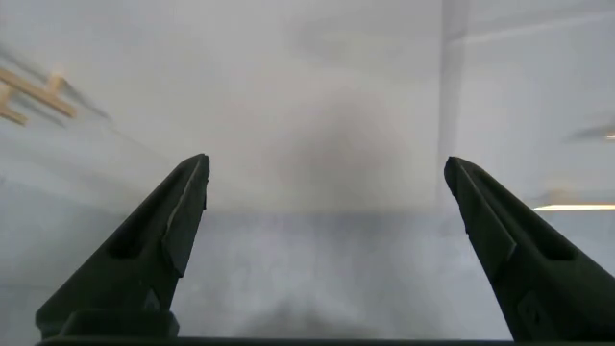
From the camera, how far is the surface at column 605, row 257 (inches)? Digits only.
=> 22.2
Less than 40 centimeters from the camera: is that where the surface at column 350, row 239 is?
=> no
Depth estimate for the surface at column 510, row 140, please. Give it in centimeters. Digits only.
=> 34.2
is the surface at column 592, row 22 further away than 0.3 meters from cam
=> no
